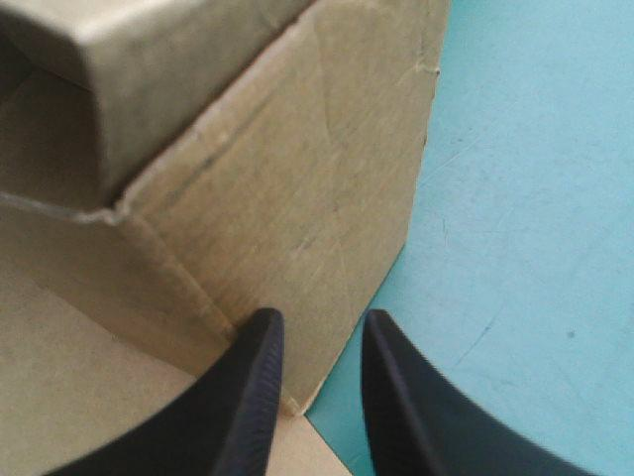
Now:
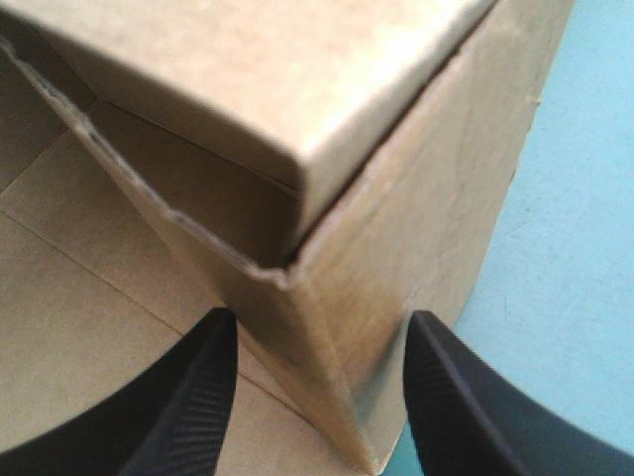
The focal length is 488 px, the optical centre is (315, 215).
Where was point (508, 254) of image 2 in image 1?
[445, 181]
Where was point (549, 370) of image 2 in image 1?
[485, 277]
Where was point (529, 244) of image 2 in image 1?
[463, 170]
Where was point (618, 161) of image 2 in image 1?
[539, 88]
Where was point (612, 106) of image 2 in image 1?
[532, 39]
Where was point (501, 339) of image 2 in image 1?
[442, 256]
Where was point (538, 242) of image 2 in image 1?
[471, 168]
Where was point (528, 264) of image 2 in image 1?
[463, 188]
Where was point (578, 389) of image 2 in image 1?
[510, 290]
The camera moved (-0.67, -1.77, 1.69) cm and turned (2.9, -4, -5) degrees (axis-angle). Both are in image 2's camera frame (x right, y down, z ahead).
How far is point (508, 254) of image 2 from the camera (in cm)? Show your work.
Match in image 1: (445, 181)
Lens distortion: small
With the camera's turn undone = (445, 181) rotated by (-2.9, 4, 5) degrees = (483, 218)
Disparity in y = 218 - 254 = -36 px
Pixels from centre = 218 - 215 = 3 px
Depth = (focal length * move down - pixels from centre * move ahead) / disparity = (488 * (-1.77) - 3 * 1.69) / (-36) = (-863.76 - 5.07) / (-36) = -868.83 / (-36) = 24.1 cm
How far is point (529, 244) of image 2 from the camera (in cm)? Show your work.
Match in image 1: (463, 170)
Lens distortion: small
With the camera's turn undone = (463, 170) rotated by (-2.9, 4, 5) degrees = (503, 209)
Disparity in y = 209 - 244 = -35 px
Pixels from centre = 209 - 215 = -6 px
Depth = (focal length * move down - pixels from centre * move ahead) / disparity = (488 * (-1.77) - (-6) * 1.69) / (-35) = (-863.76 - (-10.14)) / (-35) = -853.62 / (-35) = 24.4 cm
